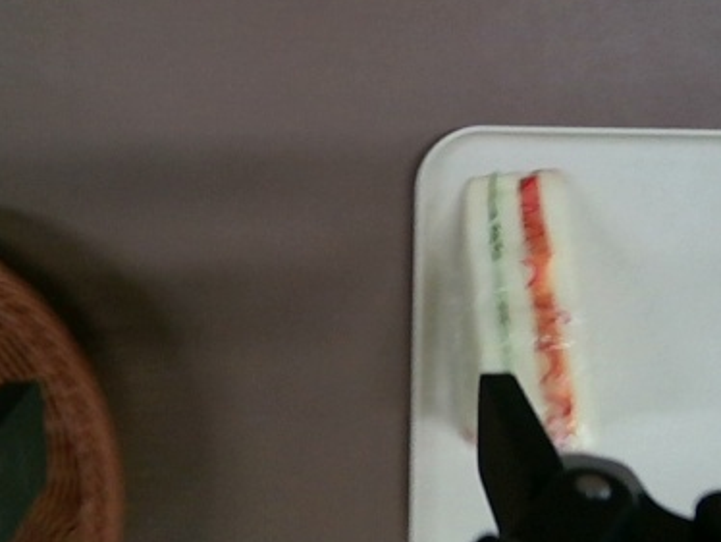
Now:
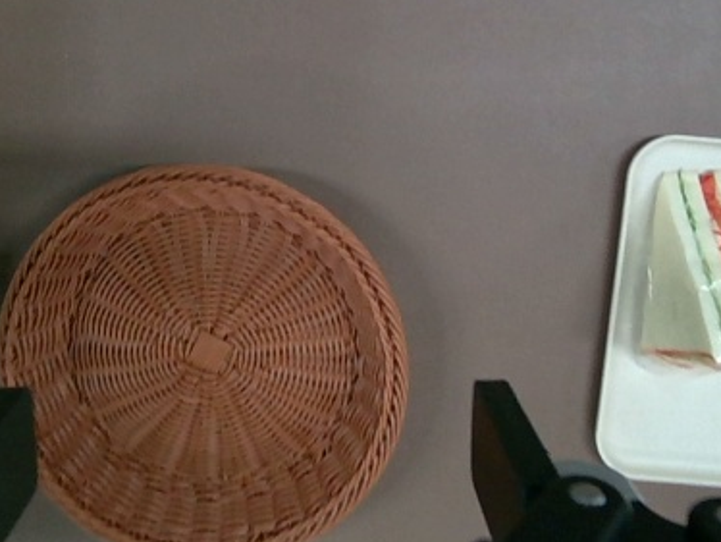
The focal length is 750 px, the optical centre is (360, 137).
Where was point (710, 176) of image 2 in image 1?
[533, 180]
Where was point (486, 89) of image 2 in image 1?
[223, 82]
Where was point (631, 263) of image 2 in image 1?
[440, 305]
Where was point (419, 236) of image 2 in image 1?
[157, 282]
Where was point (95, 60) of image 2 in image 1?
out of view
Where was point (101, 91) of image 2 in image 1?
out of view
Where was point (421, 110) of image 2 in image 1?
[142, 116]
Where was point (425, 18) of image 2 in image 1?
out of view
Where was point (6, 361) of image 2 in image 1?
out of view
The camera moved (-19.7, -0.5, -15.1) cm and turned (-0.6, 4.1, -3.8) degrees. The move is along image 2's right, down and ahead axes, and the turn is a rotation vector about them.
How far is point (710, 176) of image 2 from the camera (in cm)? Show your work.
In image 1: (533, 180)
Lens distortion: small
With the camera's turn undone = (533, 180) rotated by (0.6, -4.1, 3.8) degrees = (474, 181)
Shift in x = 474 - 710 = -236 px
Pixels from centre = 474 - 360 = 114 px
Depth = (focal length * move right - pixels from centre * move ahead) / shift = (750 * (-19.7) - 114 * (-15.1)) / (-236) = (-14775 - (-1721.4)) / (-236) = -13053.6 / (-236) = 55.3 cm
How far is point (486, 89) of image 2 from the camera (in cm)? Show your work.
In image 1: (223, 82)
Lens distortion: small
With the camera's turn undone = (223, 82) rotated by (0.6, -4.1, 3.8) degrees = (171, 62)
Shift in x = 171 - 486 = -315 px
Pixels from centre = 171 - 360 = -189 px
Depth = (focal length * move right - pixels from centre * move ahead) / shift = (750 * (-19.7) - (-189) * (-15.1)) / (-315) = (-14775 - 2853.9) / (-315) = -17628.9 / (-315) = 56.0 cm
